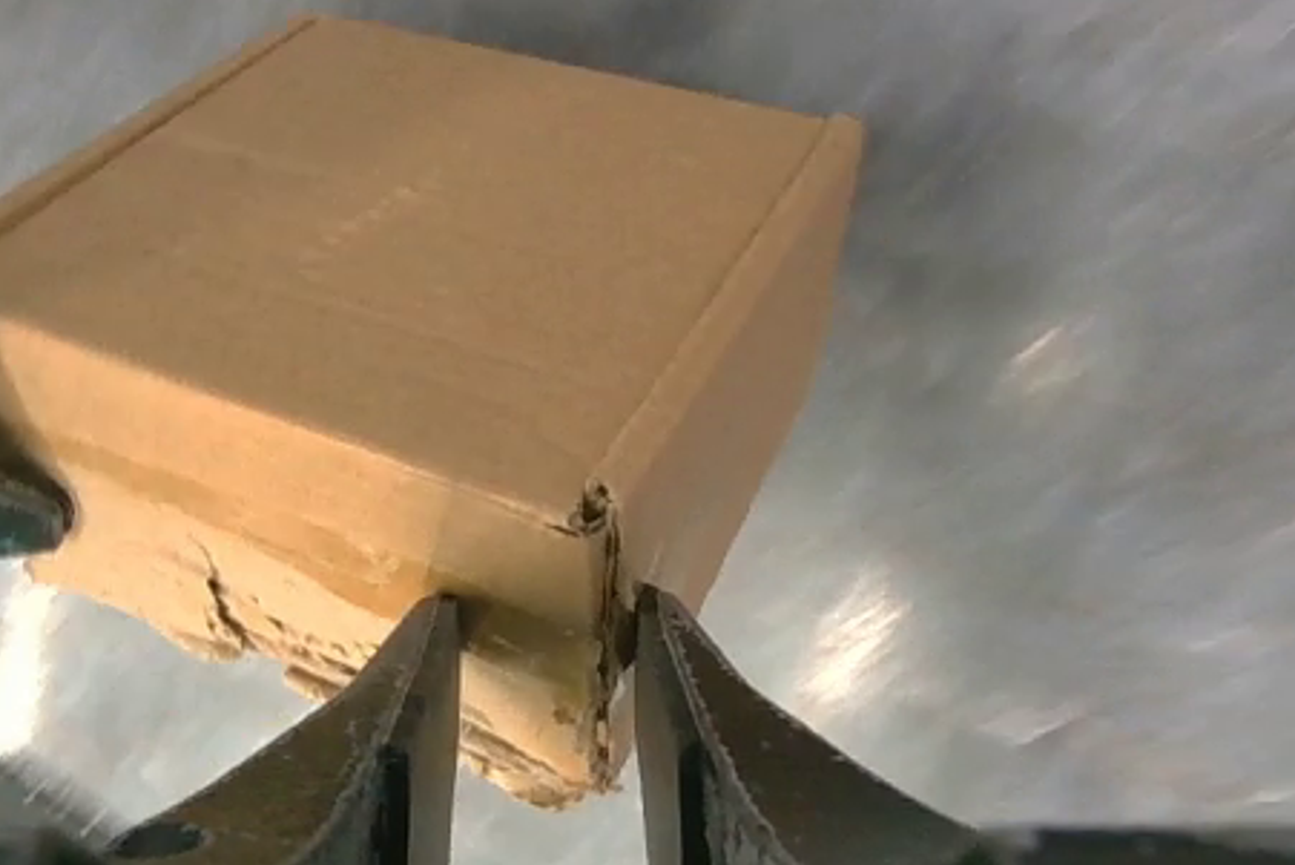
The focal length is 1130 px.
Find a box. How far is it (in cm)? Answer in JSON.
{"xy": [394, 320], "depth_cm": 14.8}
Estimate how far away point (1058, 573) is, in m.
0.241
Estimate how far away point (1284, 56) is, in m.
0.202
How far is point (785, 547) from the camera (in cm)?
25.9
